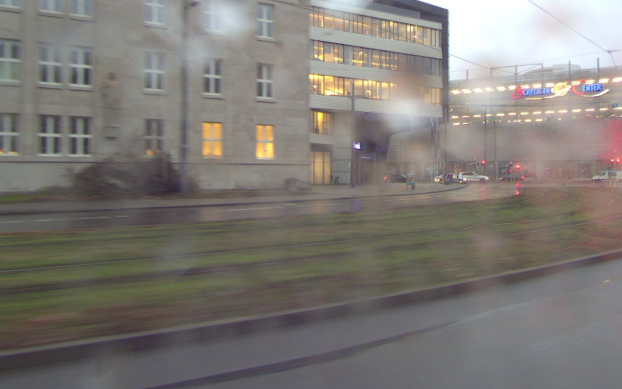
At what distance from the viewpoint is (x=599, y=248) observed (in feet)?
29.2

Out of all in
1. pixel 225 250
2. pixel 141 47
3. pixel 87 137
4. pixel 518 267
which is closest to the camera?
pixel 518 267

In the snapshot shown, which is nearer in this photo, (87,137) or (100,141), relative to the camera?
(100,141)

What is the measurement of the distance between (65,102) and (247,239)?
1999 centimetres

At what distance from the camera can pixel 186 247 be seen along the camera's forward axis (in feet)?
27.2

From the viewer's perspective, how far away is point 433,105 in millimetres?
64386

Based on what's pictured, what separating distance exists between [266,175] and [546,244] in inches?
857

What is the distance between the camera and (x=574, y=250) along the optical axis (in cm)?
863

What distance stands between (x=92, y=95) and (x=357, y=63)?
38.3 meters

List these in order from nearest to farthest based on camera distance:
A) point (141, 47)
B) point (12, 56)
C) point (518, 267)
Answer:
point (518, 267) → point (12, 56) → point (141, 47)

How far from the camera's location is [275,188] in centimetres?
2724

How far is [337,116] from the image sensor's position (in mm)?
59284

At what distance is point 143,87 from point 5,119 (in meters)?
6.75

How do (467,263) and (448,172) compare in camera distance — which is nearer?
(467,263)

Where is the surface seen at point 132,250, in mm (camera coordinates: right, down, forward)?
(-2799, 839, 7745)

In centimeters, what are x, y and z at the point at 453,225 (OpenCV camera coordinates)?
(340, 71, 1218)

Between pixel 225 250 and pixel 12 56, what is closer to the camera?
pixel 225 250

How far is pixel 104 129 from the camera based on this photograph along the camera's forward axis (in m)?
25.2

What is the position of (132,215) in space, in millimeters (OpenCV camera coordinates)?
(-7999, 896, 22038)

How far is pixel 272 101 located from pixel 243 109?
193 cm

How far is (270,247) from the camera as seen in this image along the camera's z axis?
8.36m

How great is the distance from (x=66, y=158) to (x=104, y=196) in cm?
545

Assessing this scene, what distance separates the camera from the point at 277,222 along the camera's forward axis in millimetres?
12285
